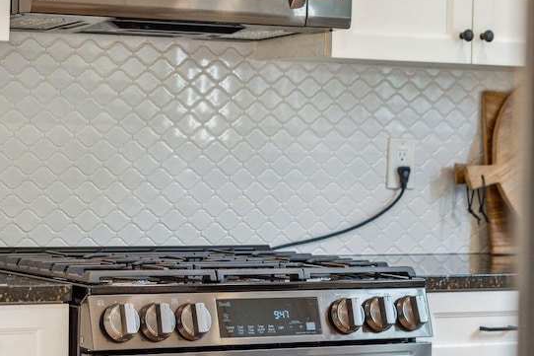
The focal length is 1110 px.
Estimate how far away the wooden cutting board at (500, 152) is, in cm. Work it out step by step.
Opposite edges: (516, 89), (513, 215)
True size: about 35.1 cm
Size in the image = sqrt((516 - 513)^2 + (215 - 89)^2) = 126 px
Distance from the camera = focal length * true size / size in the image = 1110 * 35.1 / 126 = 309.2 cm
